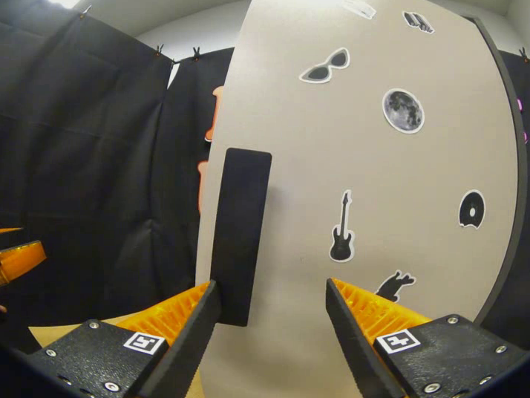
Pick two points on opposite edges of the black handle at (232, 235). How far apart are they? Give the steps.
Actual size ≈ 2.9 cm
Edge pixels: (215, 233), (259, 240)
Apparent size = √((259 − 215)² + (240 − 233)²) = 45 px
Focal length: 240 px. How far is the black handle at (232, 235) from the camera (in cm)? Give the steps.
Depth = focal length × actual size ÷ apparent size = 240 × 2.9 ÷ 45 = 15.5 cm
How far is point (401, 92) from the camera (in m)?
0.190
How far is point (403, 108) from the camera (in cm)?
18.9
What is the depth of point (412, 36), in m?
0.194
